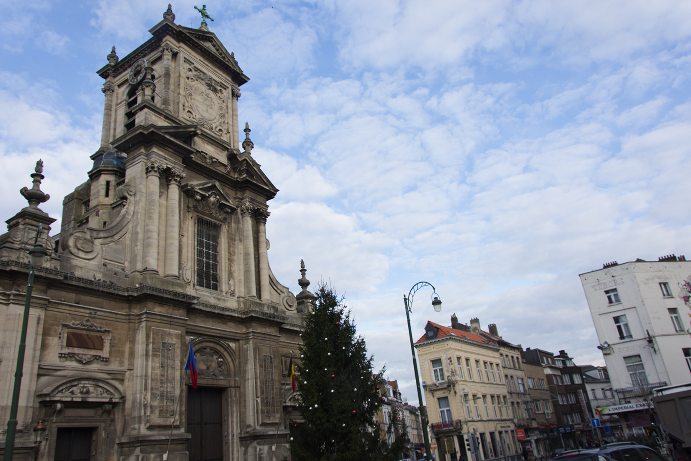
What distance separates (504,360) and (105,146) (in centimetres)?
4297

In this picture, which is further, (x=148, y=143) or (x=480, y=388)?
(x=480, y=388)

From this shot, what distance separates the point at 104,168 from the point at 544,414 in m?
51.5

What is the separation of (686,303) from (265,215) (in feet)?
105

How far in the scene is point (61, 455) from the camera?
42.2ft

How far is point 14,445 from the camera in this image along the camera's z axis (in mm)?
11578

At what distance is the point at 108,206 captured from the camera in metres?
19.1

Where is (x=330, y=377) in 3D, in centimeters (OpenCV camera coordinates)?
(-50, 478, 1569)

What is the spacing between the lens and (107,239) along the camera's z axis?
52.7ft

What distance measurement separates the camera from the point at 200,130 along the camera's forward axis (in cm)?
2116

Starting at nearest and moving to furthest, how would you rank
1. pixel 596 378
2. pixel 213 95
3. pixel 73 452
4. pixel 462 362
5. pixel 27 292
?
pixel 27 292
pixel 73 452
pixel 213 95
pixel 462 362
pixel 596 378

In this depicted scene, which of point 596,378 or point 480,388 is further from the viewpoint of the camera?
point 596,378

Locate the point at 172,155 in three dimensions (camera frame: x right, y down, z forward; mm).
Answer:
(-6670, -2879, 18578)

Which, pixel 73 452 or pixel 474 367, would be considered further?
pixel 474 367

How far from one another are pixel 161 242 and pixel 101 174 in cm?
502

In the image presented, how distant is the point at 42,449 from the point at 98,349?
2871 millimetres

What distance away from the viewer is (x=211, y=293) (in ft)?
61.4

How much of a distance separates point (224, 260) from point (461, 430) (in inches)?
1072

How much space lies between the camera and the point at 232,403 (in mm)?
17812

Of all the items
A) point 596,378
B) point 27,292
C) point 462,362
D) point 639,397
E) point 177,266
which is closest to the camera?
point 27,292

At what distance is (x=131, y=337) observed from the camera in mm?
15055

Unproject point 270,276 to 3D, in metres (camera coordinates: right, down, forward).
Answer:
(-3.39, 2.08, 21.88)

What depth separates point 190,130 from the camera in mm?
19391
